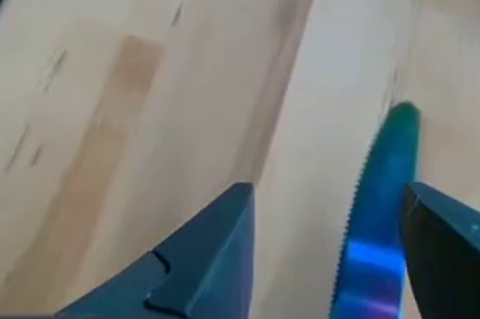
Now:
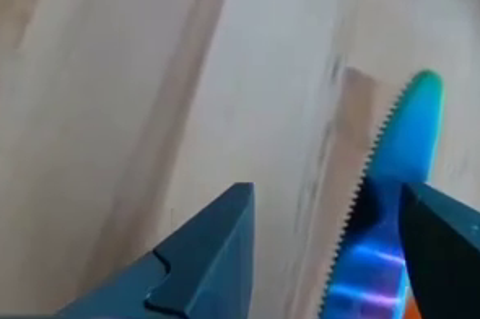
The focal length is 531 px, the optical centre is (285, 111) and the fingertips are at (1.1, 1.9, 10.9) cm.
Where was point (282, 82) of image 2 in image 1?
[344, 125]
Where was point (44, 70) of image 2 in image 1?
[161, 123]
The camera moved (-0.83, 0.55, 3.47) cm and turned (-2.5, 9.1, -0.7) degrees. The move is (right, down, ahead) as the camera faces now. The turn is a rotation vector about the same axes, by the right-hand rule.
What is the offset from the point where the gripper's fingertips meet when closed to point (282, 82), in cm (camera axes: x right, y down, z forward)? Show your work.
Same point in image 1: (344, 125)
Lens distortion: small
With the camera's turn undone = (344, 125) rotated by (2.5, -9.1, 0.7) degrees = (259, 102)
Parallax in x = 259 - 282 = -23 px
Pixels from centre = 259 - 285 = -26 px
Depth = (focal length × move right - pixels from centre × move ahead) / parallax = (531 × (-0.83) - (-26) × 3.47) / (-23) = (-440.73 - (-90.22)) / (-23) = -350.51 / (-23) = 15.2 cm
Right of the camera = (x - centre x) × depth / focal length = (282 - 285) × 15.2 / 531 = -0.1 cm
Down from the camera = (y - centre y) × depth / focal length = (82 - 111) × 15.2 / 531 = -0.8 cm
From the fingertips = (right, down, depth) - fingertips = (-0.1, -0.8, 15.2) - (1.1, 1.9, 10.9) = (-1.2, -2.7, 4.3) cm
Between the fingers? no
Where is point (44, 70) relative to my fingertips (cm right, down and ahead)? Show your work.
Same point in image 1: (161, 123)
Lens distortion: small
With the camera's turn undone = (161, 123) rotated by (2.5, -9.1, 0.7) degrees = (68, 98)
Parallax in y = 98 - 70 = 28 px
Pixels from centre = 98 - 111 = -13 px
Depth = (focal length × move down - pixels from centre × move ahead) / parallax = (531 × 0.55 - (-13) × 3.47) / 28 = (292.05 - (-45.11)) / 28 = 337.16 / 28 = 12.0 cm
Right of the camera = (x - centre x) × depth / focal length = (44 - 285) × 12.0 / 531 = -5.4 cm
Down from the camera = (y - centre y) × depth / focal length = (70 - 111) × 12.0 / 531 = -0.9 cm
From the fingertips = (right, down, depth) - fingertips = (-5.4, -0.9, 12.0) - (1.1, 1.9, 10.9) = (-6.5, -2.8, 1.1) cm
Between the fingers? no
